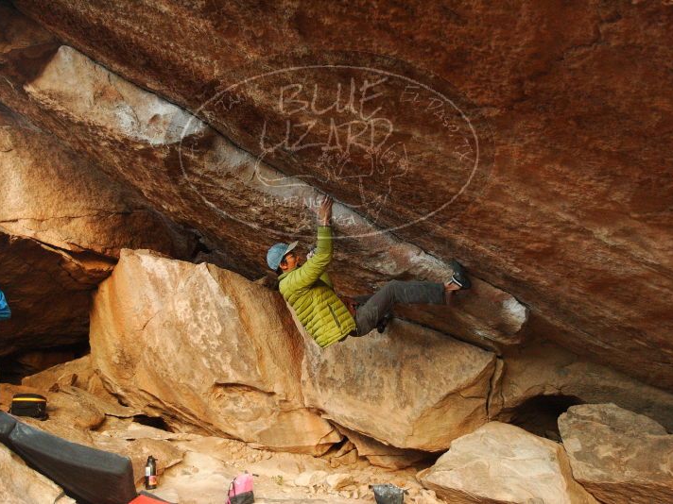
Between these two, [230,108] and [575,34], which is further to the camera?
[230,108]

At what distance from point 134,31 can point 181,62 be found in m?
0.39

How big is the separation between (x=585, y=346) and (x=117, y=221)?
5391mm

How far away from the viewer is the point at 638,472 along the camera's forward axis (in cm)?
436

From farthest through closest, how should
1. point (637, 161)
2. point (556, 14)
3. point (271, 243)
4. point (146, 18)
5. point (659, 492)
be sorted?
point (271, 243)
point (659, 492)
point (146, 18)
point (637, 161)
point (556, 14)

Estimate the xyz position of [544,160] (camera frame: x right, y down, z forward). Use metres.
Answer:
(1.26, -0.55, 3.28)

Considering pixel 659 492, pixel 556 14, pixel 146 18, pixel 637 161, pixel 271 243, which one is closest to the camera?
pixel 556 14

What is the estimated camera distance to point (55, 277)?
6.51m

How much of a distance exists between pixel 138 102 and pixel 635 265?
408 cm

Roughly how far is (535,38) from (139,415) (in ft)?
19.7

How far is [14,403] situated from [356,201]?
386cm

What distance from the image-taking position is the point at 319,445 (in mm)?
6080

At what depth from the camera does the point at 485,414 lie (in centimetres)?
550

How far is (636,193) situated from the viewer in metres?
3.21

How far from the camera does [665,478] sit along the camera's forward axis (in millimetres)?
4206

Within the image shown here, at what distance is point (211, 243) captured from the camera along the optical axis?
22.3 feet

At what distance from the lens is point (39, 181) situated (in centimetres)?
617

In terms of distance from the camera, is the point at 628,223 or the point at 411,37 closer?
the point at 411,37

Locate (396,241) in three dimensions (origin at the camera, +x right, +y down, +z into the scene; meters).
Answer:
(0.53, -0.10, 4.81)

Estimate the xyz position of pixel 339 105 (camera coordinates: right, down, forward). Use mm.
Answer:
(21, -967, 3553)

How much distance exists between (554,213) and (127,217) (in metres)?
5.11

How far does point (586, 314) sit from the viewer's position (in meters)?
4.51

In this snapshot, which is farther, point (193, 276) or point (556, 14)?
point (193, 276)
